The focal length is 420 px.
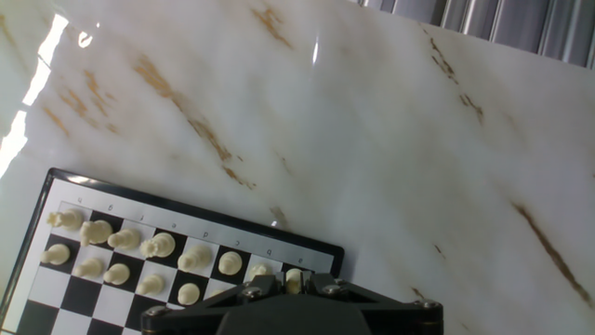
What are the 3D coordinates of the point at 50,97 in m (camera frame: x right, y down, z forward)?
(-0.183, -0.049, 0.309)

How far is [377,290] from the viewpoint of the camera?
29.9 centimetres

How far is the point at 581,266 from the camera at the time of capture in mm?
304

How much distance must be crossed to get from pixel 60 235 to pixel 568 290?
14.01 inches

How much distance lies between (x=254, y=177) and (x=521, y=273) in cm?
20.4

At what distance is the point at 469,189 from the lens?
0.31 meters

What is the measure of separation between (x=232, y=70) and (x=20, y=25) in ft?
0.53

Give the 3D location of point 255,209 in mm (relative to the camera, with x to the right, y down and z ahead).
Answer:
(-33, 33, 303)

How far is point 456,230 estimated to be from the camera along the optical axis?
0.30 m

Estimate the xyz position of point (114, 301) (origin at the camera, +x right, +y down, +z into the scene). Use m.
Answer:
(-0.123, 0.091, 0.279)

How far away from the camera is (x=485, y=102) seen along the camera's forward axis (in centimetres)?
31.6

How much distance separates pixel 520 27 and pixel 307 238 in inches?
9.05

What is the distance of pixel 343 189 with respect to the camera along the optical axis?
1.005ft

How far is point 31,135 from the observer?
0.31 meters

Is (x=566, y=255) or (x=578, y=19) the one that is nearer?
(x=566, y=255)

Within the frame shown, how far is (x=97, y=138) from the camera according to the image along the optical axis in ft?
1.00

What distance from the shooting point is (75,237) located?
283 mm

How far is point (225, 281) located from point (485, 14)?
0.28 m

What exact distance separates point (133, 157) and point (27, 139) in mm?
78
